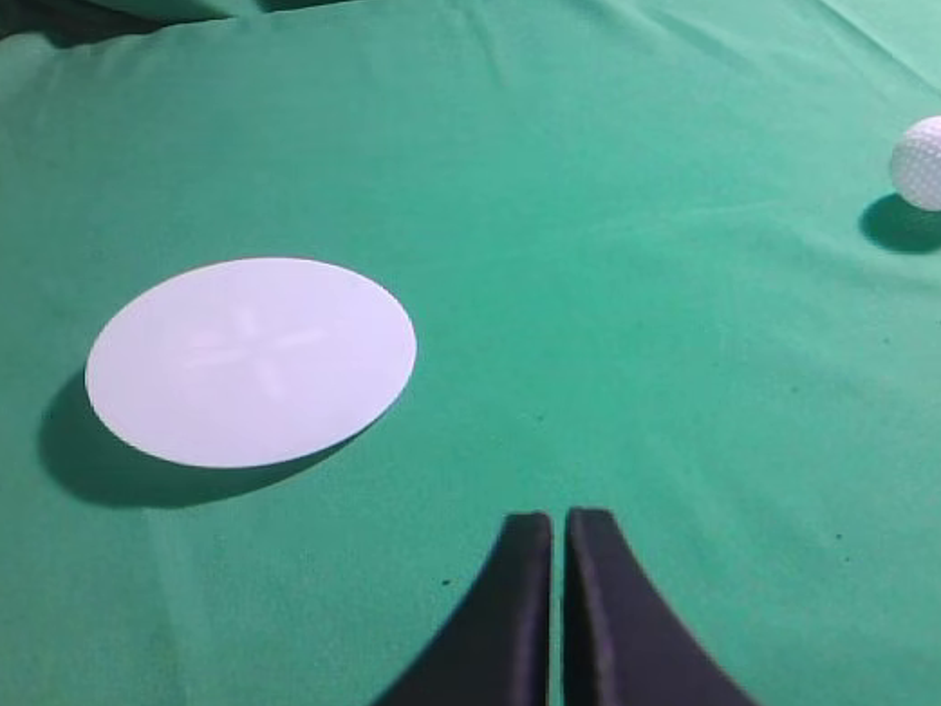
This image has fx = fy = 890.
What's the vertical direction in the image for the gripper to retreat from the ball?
down
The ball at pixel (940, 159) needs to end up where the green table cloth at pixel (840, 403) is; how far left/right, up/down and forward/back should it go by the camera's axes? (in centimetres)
left by 6.0, then down by 9.7, then back by 6.0
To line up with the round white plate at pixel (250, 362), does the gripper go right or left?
left
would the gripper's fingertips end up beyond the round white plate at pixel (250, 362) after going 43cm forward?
Yep
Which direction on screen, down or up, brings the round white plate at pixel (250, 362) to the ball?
up
